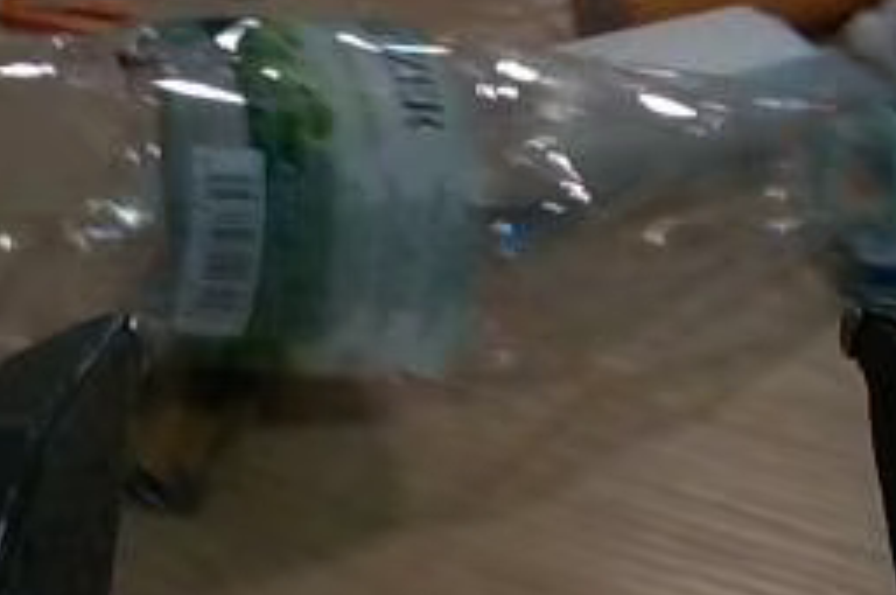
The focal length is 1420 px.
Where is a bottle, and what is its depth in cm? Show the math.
Location: (355, 201)
Endpoints: (391, 28), (393, 371)
Apparent size = sqrt((393 - 391)^2 + (371 - 28)^2) = 343 px
Actual size ≈ 5.8 cm
Depth = focal length * actual size / apparent size = 1420 * 5.8 / 343 = 24.0 cm
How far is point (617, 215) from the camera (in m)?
0.278
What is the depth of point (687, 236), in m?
0.294
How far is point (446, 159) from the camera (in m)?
0.228
